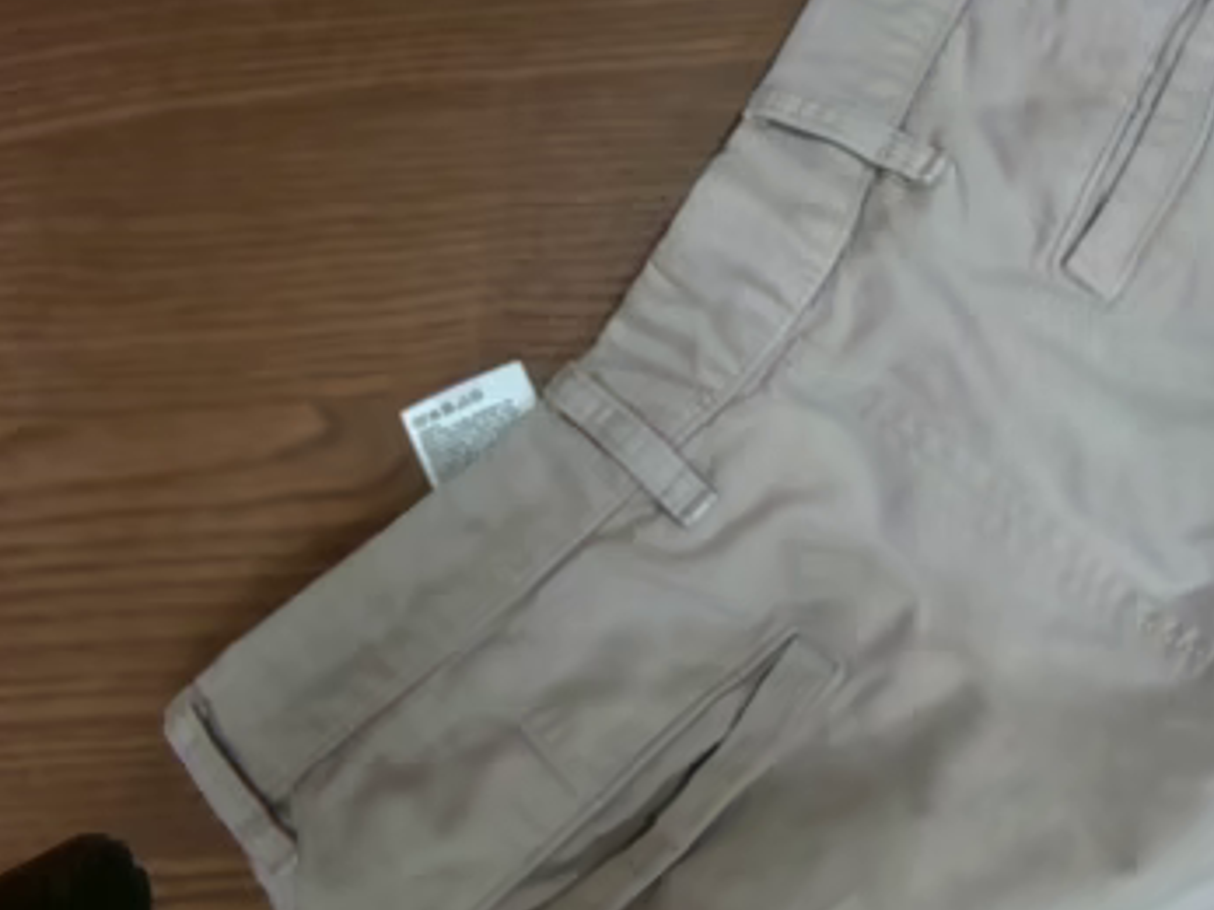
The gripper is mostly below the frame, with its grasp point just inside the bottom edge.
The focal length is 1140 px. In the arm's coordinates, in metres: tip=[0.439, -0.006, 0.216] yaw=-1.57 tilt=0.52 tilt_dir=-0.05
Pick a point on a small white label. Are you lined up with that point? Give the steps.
Small white label: at (460, 421)
Spot straight below the gripper: (665, 674)
Offset right in the image ≈ -0.059 m
Offset up in the image ≈ 0.070 m
Image right, in the arm's axes = (cos(yaw), sin(yaw)) = (cos(-1.57), sin(-1.57)) = (0.001, -1.000)
Image up, in the arm's axes = (-sin(yaw), cos(yaw)) = (1.000, 0.001)
Move = offset right × image right + offset up × image up = -0.059 × (0.001, -1.000) + 0.070 × (1.000, 0.001) = (0.070, 0.059) m
Target = tip + move = (0.439, -0.006) + (0.070, 0.059) = (0.509, 0.053) m
Length of the move = √(0.070² + 0.059²) = 0.092 m
Lined up (within 0.02 m)? 0.092 ≥ 0.02, so no
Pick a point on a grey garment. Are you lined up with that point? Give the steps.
Grey garment: at (1135, 512)
Spot straight below the gripper: (665, 674)
Offset right in the image ≈ 0.133 m
Offset up in the image ≈ 0.046 m
Image right, in the arm's axes = (cos(yaw), sin(yaw)) = (cos(-1.57), sin(-1.57)) = (0.001, -1.000)
Image up, in the arm's axes = (-sin(yaw), cos(yaw)) = (1.000, 0.001)
Move = offset right × image right + offset up × image up = 0.133 × (0.001, -1.000) + 0.046 × (1.000, 0.001) = (0.046, -0.133) m
Target = tip + move = (0.439, -0.006) + (0.046, -0.133) = (0.485, -0.139) m
Length of the move = √(0.046² + (-0.133)²) = 0.141 m
Lined up (within 0.02 m)? 0.141 ≥ 0.02, so no
